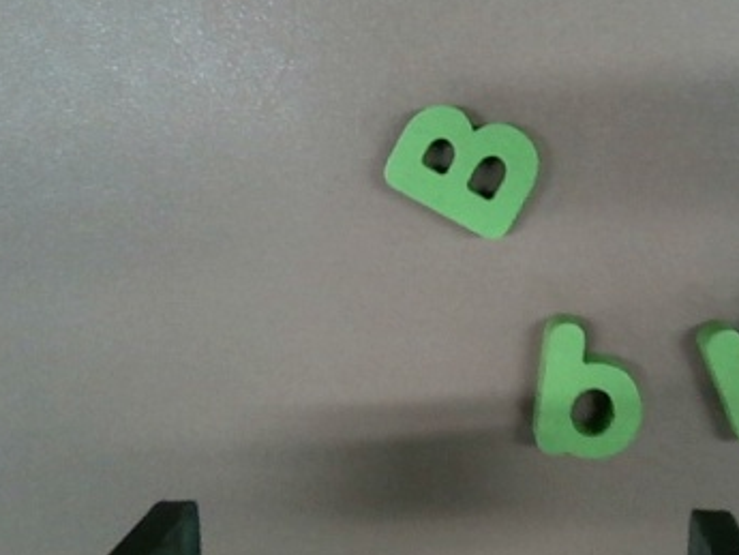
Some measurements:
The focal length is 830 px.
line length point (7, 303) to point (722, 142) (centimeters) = 17.3
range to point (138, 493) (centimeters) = 21.9
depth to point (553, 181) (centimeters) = 18.9
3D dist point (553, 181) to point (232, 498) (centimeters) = 11.2
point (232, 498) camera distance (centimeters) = 21.6
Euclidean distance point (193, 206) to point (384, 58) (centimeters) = 5.6
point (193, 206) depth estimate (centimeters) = 20.1
